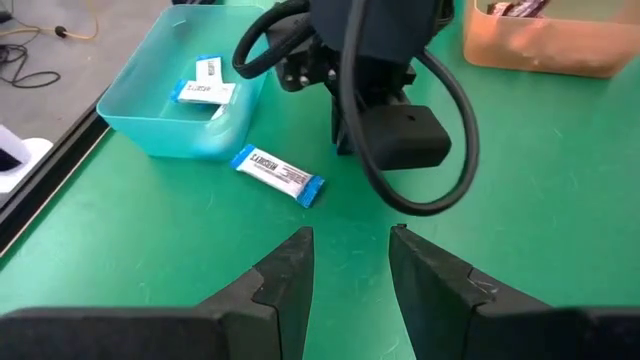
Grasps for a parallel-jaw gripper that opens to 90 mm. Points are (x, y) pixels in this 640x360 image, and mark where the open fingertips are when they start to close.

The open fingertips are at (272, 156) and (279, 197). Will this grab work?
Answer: No

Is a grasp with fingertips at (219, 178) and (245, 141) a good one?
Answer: No

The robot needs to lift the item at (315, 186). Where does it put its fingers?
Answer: [[260, 195], [290, 157]]

